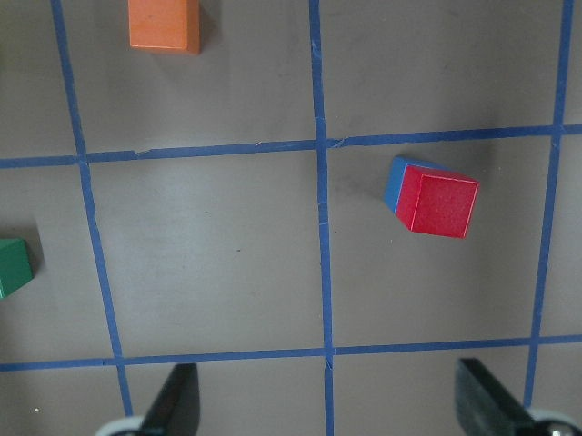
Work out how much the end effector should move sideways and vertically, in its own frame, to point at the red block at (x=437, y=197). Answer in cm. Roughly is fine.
It's 10 centimeters to the right and 5 centimeters up in the gripper's frame.
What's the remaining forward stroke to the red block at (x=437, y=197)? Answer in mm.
Looks like 190 millimeters.
